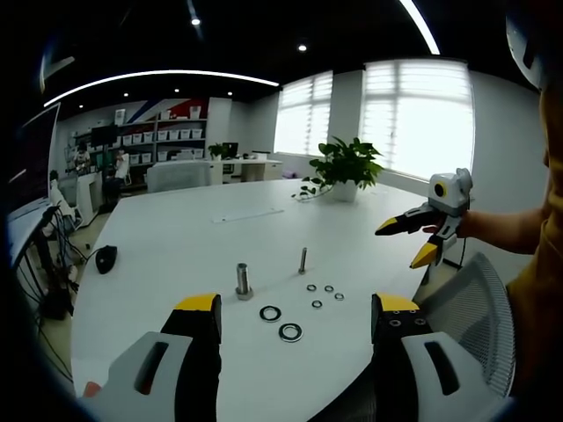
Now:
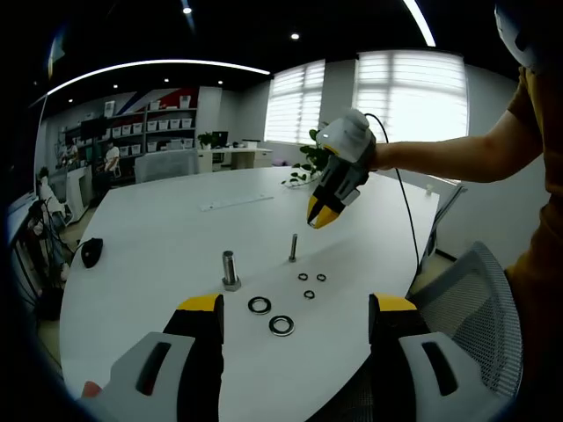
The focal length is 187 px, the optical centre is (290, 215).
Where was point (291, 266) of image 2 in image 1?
[300, 278]
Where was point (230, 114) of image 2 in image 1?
[239, 125]
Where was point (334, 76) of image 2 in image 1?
[342, 87]
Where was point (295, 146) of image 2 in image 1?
[304, 158]
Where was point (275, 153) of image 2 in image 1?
[285, 165]
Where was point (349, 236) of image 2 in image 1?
[357, 248]
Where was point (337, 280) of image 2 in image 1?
[344, 291]
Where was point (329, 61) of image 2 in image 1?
[337, 73]
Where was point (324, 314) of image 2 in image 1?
[330, 322]
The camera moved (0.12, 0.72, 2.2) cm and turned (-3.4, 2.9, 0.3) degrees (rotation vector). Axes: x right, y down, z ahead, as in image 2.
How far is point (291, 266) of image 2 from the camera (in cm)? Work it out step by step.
Match in image 1: (300, 278)
Lens distortion: small
Without the rotation = (300, 278) rotated by (3.4, -2.9, -0.3) degrees = (291, 266)
Shift in x = 291 - 291 = 0 px, too small to triangulate
Estimated depth ~ 35.5 cm
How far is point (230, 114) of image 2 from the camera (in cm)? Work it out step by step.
Match in image 1: (239, 125)
Lens distortion: too large to triangulate
Estimated depth ~ 499.2 cm
